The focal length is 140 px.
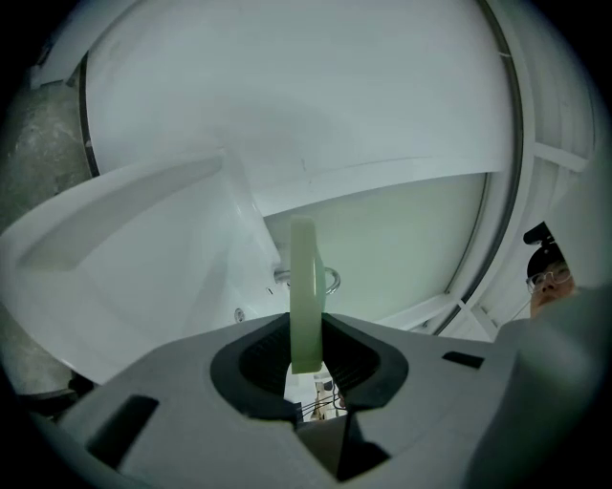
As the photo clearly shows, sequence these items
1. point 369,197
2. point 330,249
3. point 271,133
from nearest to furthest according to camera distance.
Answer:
1. point 271,133
2. point 369,197
3. point 330,249

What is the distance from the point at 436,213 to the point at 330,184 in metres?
0.81

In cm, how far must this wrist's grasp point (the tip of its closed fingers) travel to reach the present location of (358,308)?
115.6

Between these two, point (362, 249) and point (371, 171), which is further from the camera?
point (362, 249)

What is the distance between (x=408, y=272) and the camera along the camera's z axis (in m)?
0.96

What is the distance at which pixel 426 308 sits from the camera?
1.26 m

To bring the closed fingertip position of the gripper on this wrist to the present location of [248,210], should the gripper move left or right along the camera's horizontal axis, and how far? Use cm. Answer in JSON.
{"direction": "left", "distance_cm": 20.0}

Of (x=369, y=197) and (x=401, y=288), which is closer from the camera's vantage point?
(x=369, y=197)

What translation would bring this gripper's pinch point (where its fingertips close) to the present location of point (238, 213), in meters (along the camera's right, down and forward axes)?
(-0.221, -0.147, 0.306)

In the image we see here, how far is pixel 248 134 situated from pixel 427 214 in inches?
39.50

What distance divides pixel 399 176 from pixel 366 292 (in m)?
0.83

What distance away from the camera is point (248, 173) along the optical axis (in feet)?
1.34

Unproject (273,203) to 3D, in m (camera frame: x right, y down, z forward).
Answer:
(-0.113, -0.134, 0.469)

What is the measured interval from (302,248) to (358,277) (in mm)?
869

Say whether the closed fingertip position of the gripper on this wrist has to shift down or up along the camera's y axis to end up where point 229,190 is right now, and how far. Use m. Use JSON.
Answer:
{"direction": "up", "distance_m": 0.210}

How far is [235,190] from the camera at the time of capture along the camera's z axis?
399 mm

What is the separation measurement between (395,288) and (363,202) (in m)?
0.81

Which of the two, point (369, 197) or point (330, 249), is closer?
point (369, 197)

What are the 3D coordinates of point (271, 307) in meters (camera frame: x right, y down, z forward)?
(-0.148, 0.258, 0.549)

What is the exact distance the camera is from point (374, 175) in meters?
0.44

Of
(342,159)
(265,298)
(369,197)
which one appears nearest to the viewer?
(342,159)

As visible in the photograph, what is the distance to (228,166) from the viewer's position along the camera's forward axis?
14.26 inches

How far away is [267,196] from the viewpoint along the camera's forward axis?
45.4 centimetres

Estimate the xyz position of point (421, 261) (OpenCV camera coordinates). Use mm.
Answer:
(856, 133, 921)

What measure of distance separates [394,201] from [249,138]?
2.290 ft

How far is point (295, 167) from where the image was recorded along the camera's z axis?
0.42 m

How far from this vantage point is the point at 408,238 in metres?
0.80
